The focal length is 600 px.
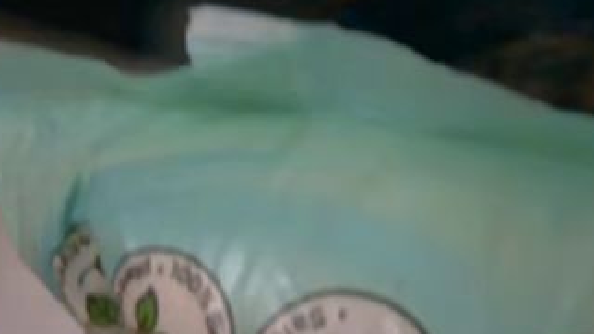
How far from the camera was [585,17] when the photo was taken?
430 millimetres

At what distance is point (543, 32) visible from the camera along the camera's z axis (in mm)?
440

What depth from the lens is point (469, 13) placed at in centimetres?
44.2

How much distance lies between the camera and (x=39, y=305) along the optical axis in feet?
1.888
